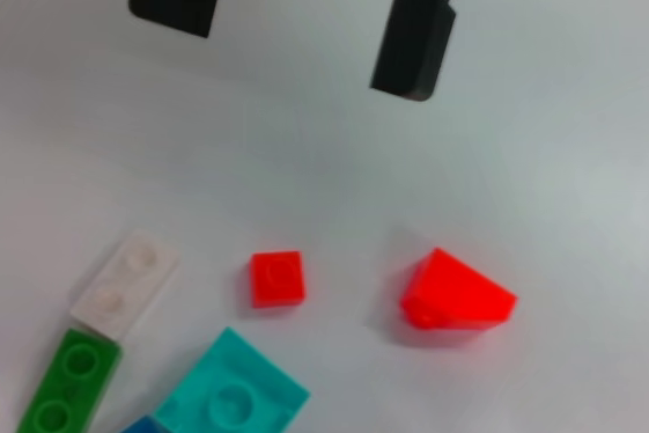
Input: Suppose a detector swapped the horizontal pixel positions of the teal block at (230,411) and the red wedge block at (458,294), with x growing rightward. Would the x-value it gives the teal block at (230,411) be too large or too small?
Output: too large
Input: Which side of the green block at (69,398) would you tap to send it away from the middle of the picture, right or left?
Output: right
Input: Scanning the photo from right to left, which object comes up first: the small red block at (277,279) or the red wedge block at (458,294)?
Output: the red wedge block
Input: If this photo were flipped upside down, would the teal block at (230,411) appear above the red wedge block at (458,294)?
Output: yes
Input: Suppose the image is rotated 180 degrees. Which of the white block at (125,284) or the teal block at (230,411) would end up nearer the bottom edge?
Output: the white block
Input: Would light from a torch held at the small red block at (277,279) have to travel right or left across the picture to reach the white block at (125,284)?
Output: left
